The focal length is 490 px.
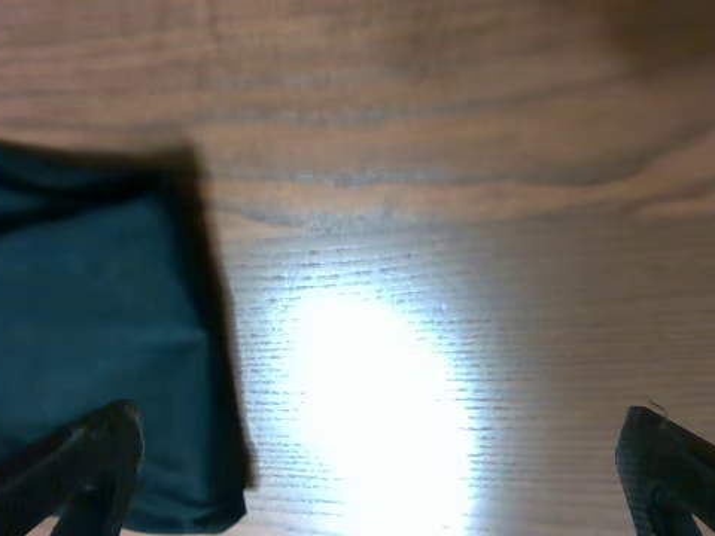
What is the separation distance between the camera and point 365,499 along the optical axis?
26.0 cm

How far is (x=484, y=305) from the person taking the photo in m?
0.217

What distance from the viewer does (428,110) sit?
19.6 cm

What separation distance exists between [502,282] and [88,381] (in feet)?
0.716

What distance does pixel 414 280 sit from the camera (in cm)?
21.9

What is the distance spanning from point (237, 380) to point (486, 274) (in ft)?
0.447

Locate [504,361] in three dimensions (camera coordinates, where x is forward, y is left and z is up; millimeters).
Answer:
(223, -69, -43)

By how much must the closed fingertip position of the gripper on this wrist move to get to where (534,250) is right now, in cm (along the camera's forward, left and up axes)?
(11.1, -7.2, 4.2)

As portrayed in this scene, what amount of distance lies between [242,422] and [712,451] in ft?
0.739

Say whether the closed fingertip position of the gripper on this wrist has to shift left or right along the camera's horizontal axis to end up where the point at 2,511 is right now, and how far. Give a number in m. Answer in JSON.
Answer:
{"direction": "left", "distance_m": 0.050}

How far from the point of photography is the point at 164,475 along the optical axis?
0.265 m

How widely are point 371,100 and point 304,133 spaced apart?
0.032 m

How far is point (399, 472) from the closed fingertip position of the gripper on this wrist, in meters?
0.173

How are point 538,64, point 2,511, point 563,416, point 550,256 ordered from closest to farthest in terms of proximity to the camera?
point 2,511
point 538,64
point 550,256
point 563,416

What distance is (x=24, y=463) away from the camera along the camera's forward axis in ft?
0.229

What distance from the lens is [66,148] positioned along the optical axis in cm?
22.9

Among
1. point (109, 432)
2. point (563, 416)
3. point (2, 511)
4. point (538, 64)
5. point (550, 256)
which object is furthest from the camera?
point (563, 416)

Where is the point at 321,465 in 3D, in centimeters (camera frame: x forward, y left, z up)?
(25.8, 1.9, -10.5)

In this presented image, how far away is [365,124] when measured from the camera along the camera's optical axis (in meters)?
0.202

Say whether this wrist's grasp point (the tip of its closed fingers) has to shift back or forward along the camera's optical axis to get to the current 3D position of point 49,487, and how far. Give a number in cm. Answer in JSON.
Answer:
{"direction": "back", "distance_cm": 2.2}

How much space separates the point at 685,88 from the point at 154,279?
23.7 centimetres

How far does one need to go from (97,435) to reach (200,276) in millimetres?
155

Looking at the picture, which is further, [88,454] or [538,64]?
[538,64]

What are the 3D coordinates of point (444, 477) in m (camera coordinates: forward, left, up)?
(0.248, -0.045, -0.108)

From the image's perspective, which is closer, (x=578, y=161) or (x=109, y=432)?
(x=109, y=432)

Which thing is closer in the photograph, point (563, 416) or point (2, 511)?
point (2, 511)

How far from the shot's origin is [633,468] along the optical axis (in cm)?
8.9
